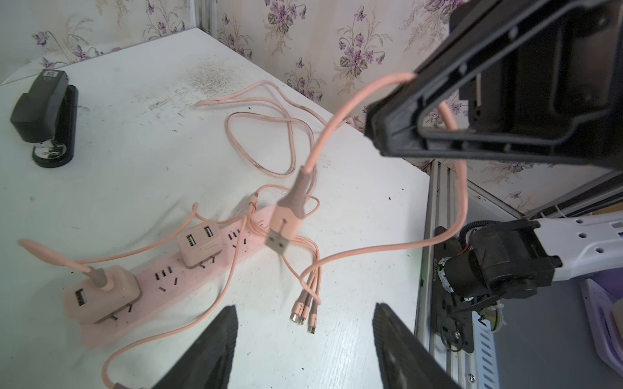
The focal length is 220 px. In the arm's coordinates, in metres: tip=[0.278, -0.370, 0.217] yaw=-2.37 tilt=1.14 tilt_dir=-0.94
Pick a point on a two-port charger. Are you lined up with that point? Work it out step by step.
Two-port charger: pixel (199, 245)
Spot straight below the gripper: (256, 349)
Error right in the image ~ -0.077 m
Error up in the image ~ 0.077 m
Image right, in the arm's axes = (cos(yaw), sin(yaw)) = (cos(-2.37), sin(-2.37)) = (-0.717, -0.697)
Image up, in the arm's axes = (-sin(yaw), cos(yaw)) = (0.697, -0.717)
Move = error right * image right + error up * image up = -0.077 * (-0.717, -0.697) + 0.077 * (0.697, -0.717) = (0.109, -0.002) m
New position = tip + move = (0.278, -0.370) + (0.109, -0.002) = (0.387, -0.372) m
Distance to move = sqrt(0.109**2 + (-0.002)**2) = 0.109 m
Lined up (within 0.02 m)? 0.109 >= 0.02, so no
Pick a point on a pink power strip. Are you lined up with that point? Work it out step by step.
Pink power strip: pixel (158, 286)
Spot straight below the gripper: (256, 349)
Error right in the image ~ -0.113 m
Error up in the image ~ 0.049 m
Image right, in the arm's axes = (cos(yaw), sin(yaw)) = (cos(-2.37), sin(-2.37)) = (-0.717, -0.697)
Image up, in the arm's axes = (-sin(yaw), cos(yaw)) = (0.697, -0.717)
Move = error right * image right + error up * image up = -0.113 * (-0.717, -0.697) + 0.049 * (0.697, -0.717) = (0.115, 0.044) m
New position = tip + move = (0.278, -0.370) + (0.115, 0.044) = (0.393, -0.326) m
Distance to move = sqrt(0.115**2 + 0.044**2) = 0.123 m
Lined up (within 0.02 m)? 0.123 >= 0.02, so no
